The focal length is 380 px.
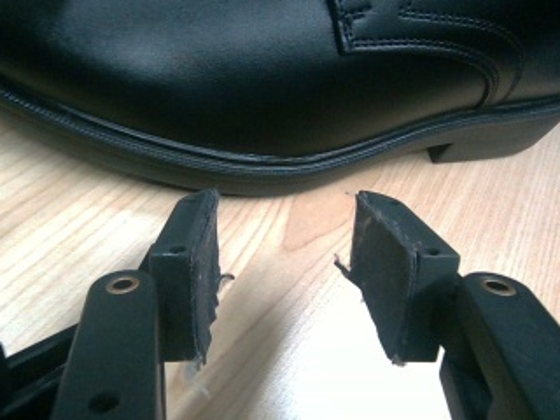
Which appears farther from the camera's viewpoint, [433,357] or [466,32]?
[466,32]

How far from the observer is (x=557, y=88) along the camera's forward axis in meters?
0.176

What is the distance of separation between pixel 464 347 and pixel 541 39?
0.132 meters

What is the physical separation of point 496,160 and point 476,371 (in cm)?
17.7

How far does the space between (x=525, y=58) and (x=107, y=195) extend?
166 millimetres

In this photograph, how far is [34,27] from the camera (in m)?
0.105

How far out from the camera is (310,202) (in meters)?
0.162

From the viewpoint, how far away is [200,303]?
79 millimetres

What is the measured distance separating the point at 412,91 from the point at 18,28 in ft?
0.427

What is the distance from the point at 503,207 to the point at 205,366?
0.533 ft

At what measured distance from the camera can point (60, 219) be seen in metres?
0.126

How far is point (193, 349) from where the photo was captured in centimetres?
7.5

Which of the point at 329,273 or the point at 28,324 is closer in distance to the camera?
the point at 28,324

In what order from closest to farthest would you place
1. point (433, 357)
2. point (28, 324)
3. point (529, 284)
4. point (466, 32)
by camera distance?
1. point (433, 357)
2. point (28, 324)
3. point (466, 32)
4. point (529, 284)

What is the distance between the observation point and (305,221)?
0.510 feet

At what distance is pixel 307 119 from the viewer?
13.4cm

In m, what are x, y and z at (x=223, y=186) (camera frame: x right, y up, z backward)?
(-0.021, 0.009, -0.140)

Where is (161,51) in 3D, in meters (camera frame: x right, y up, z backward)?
(-0.036, 0.048, -0.113)

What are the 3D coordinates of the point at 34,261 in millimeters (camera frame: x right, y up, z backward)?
(-79, -17, -116)

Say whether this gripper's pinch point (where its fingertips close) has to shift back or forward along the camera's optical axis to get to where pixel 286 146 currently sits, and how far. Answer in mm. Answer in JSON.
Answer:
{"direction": "forward", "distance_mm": 24}

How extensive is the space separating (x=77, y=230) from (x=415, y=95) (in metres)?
0.131

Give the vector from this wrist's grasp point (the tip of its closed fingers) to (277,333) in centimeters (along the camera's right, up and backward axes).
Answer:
(-0.2, -3.4, -1.3)

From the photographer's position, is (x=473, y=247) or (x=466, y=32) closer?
(x=466, y=32)

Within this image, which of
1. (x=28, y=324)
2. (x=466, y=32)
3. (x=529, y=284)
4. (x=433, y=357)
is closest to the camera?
(x=433, y=357)

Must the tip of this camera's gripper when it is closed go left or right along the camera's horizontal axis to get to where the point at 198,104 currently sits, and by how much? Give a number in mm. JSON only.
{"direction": "left", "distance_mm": 27}

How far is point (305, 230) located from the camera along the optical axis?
0.153 metres

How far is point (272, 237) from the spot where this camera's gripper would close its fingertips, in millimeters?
33
